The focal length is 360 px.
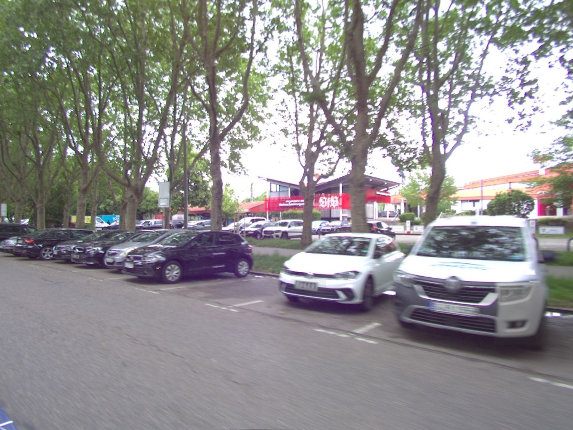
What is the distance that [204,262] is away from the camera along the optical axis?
9.94 metres

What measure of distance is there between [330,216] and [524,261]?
142ft

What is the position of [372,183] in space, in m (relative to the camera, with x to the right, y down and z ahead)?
(12.18, -4.42, 52.03)

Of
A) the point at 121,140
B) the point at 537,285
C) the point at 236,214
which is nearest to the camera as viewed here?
the point at 537,285

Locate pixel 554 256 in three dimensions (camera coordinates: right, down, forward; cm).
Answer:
(379, 56, 537)

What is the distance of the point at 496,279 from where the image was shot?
4.42 meters

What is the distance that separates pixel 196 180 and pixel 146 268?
51.0 m

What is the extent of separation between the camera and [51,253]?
44.5ft

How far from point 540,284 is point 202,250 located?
7.59 meters

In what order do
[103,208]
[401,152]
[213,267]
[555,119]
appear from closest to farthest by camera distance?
1. [213,267]
2. [401,152]
3. [555,119]
4. [103,208]

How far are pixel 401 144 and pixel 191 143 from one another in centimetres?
2406

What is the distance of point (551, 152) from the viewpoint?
29.0 metres

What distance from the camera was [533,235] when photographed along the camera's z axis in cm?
545

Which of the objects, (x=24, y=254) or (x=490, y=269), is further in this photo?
(x=24, y=254)

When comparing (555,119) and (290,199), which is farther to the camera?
(290,199)

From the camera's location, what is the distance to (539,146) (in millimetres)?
32872

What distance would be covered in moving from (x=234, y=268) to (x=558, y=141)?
2957 cm

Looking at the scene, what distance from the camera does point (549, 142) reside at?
31673mm

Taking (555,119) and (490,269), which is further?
(555,119)

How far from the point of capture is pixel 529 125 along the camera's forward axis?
20.9 meters

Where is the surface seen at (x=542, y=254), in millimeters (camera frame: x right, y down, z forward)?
(4032, 615, 5991)

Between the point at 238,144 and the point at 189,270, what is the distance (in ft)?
70.9

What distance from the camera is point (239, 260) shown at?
1108 cm
